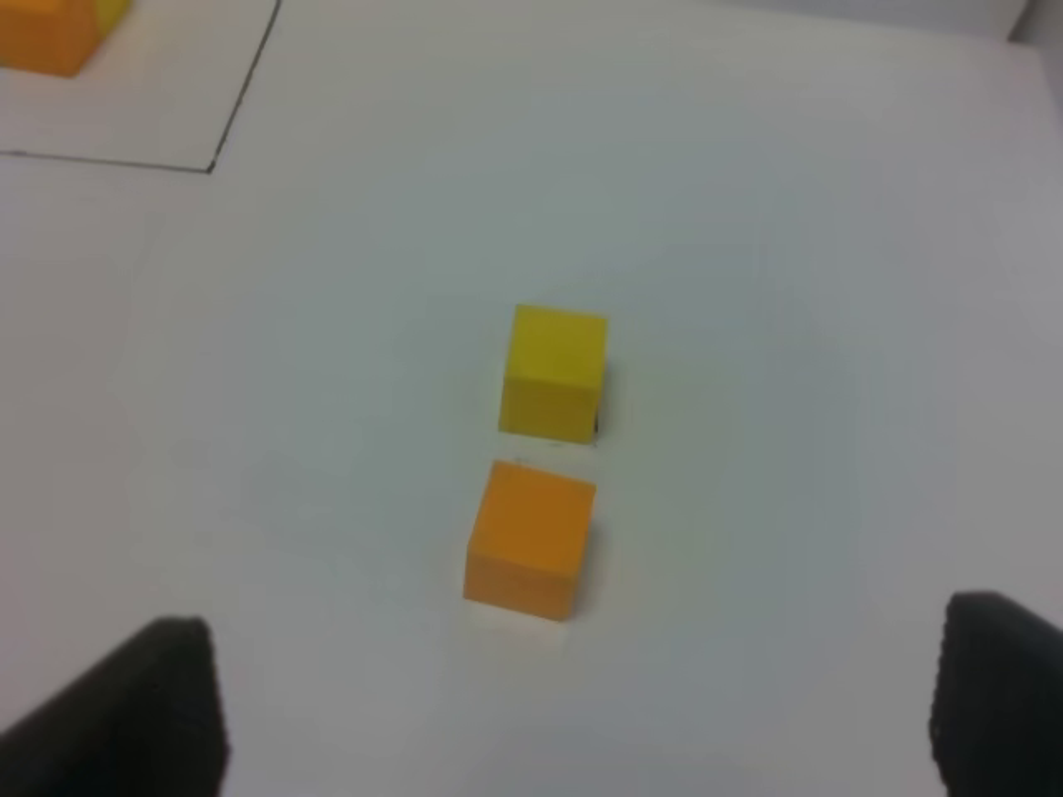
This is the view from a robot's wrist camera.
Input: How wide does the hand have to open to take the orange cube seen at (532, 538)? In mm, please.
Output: 41 mm
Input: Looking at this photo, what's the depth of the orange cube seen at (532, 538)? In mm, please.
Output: 366 mm
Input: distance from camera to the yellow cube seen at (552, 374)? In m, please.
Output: 0.410 m
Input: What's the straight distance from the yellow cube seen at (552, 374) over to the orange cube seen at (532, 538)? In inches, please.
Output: 3.0 in
